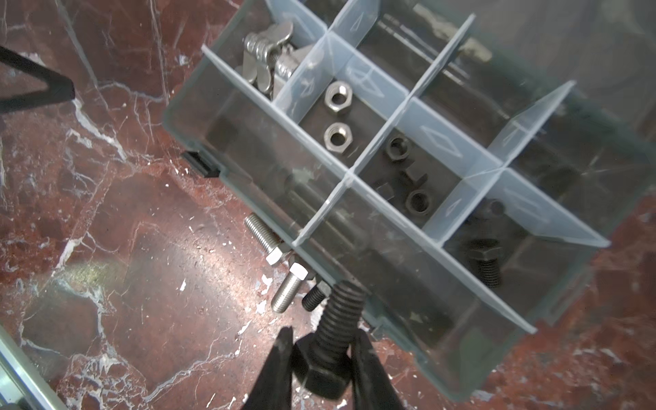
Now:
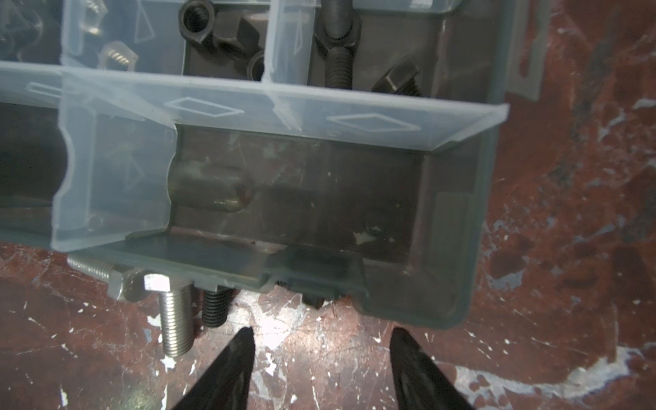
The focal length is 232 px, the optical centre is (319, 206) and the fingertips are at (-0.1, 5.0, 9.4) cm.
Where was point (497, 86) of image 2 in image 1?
[536, 313]
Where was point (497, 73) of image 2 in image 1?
[539, 307]
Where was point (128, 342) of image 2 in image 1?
[243, 281]
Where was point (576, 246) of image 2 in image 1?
[529, 401]
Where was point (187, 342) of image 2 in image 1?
[284, 307]
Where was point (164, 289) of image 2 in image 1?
[300, 276]
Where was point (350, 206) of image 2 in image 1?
[418, 296]
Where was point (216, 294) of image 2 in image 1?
[322, 295]
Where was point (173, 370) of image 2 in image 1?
[260, 314]
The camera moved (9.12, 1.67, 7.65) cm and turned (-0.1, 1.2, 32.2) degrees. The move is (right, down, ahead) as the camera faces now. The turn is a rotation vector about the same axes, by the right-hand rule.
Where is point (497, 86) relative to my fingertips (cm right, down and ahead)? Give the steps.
In image 1: (536, 313)
Lens distortion: small, but non-square pixels can throw off triangulation
Depth: about 7.4 cm
Right of the camera: about 5.7 cm
Down from the camera: about -3.6 cm
From the fingertips = (right, down, depth) - fingertips = (5.7, -3.6, 7.4) - (-0.1, 5.0, 9.4) = (5.8, -8.6, -2.0) cm
Between the fingers? no
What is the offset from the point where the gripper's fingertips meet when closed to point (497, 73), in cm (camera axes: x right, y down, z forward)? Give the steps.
In image 1: (539, 307)
Lens distortion: small, but non-square pixels can throw off triangulation
Depth: about 7.5 cm
Right of the camera: about 5.8 cm
Down from the camera: about -4.1 cm
From the fingertips = (right, down, depth) - fingertips = (5.8, -4.1, 7.5) - (-0.1, 5.0, 9.4) = (5.9, -9.1, -1.9) cm
Between the fingers? no
